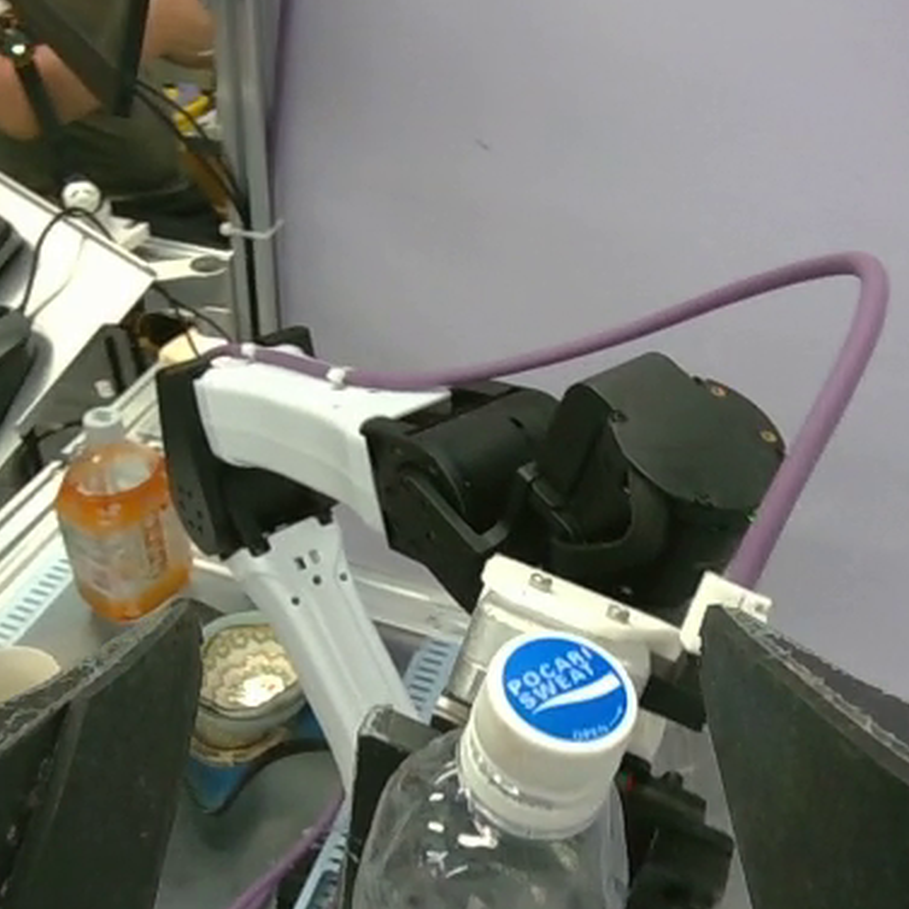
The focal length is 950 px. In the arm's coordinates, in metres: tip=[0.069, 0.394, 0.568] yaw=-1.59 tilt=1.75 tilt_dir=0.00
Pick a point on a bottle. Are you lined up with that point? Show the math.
Bottle: pixel (493, 876)
Going straight down, the gripper lands at: (425, 854)
Offset right in the picture ≈ 0.014 m
Offset up in the picture ≈ -0.005 m
Picture right, in the arm's axes = (cos(yaw), sin(yaw)) = (cos(-1.59), sin(-1.59)) = (-0.019, -1.000)
Picture up, in the arm's axes = (-sin(yaw), cos(yaw)) = (1.000, -0.019)
Move = offset right × picture right + offset up × picture up = 0.014 × (-0.019, -1.000) + (-0.005) × (1.000, -0.019) = (-0.005, -0.014) m
Target = tip + move = (0.069, 0.394) + (-0.005, -0.014) = (0.064, 0.380) m
Length of the move = √((-0.005)² + (-0.014)²) = 0.015 m
Lined up (within 0.02 m)? 0.015 < 0.02, so yes
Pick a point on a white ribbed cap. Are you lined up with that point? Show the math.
White ribbed cap: pixel (555, 707)
Going straight down, the gripper lands at: (425, 854)
Offset right in the picture ≈ 0.022 m
Offset up in the picture ≈ 0.008 m
Picture right, in the arm's axes = (cos(yaw), sin(yaw)) = (cos(-1.59), sin(-1.59)) = (-0.019, -1.000)
Picture up, in the arm's axes = (-sin(yaw), cos(yaw)) = (1.000, -0.019)
Move = offset right × picture right + offset up × picture up = 0.022 × (-0.019, -1.000) + 0.008 × (1.000, -0.019) = (0.008, -0.022) m
Target = tip + move = (0.069, 0.394) + (0.008, -0.022) = (0.077, 0.372) m
Length of the move = √(0.008² + (-0.022)²) = 0.023 m
Lined up (within 0.02 m)? 0.023 ≥ 0.02, so no
